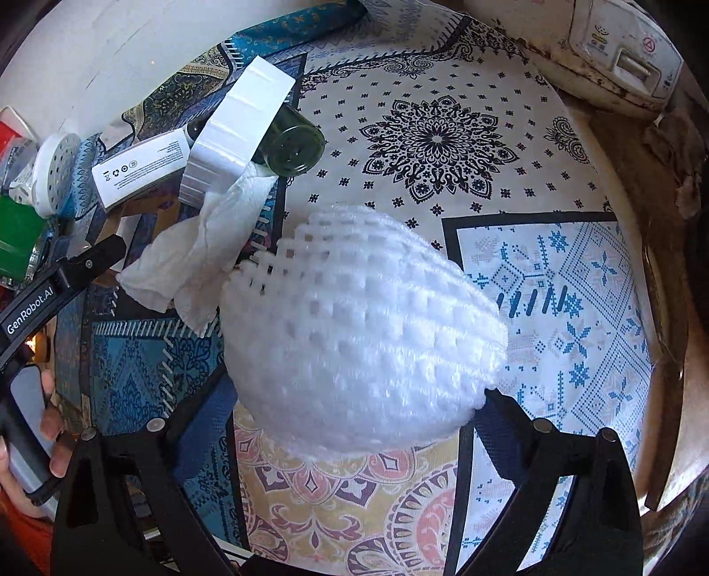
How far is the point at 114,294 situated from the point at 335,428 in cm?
28.5

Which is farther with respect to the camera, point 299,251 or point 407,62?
point 407,62

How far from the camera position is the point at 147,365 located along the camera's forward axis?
17.4cm

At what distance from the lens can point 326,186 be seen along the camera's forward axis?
16.3 centimetres

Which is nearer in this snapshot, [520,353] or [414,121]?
[520,353]

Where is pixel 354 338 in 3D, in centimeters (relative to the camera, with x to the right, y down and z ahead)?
(0.2, 1.2, 7.4)

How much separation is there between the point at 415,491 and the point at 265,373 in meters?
0.099

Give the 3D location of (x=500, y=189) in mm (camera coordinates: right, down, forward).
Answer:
(89, -60, 131)

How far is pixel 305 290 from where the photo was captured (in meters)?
0.082

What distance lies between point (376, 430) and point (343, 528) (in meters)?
0.096

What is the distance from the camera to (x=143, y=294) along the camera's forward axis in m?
0.129

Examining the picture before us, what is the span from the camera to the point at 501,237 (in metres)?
0.125

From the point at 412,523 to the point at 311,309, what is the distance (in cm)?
12.5

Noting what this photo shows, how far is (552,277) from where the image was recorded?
4.44 inches

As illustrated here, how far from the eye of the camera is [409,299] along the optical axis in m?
0.078

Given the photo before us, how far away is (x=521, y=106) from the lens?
0.140 metres

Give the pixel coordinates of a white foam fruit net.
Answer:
(359, 337)

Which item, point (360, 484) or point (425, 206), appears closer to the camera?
point (360, 484)
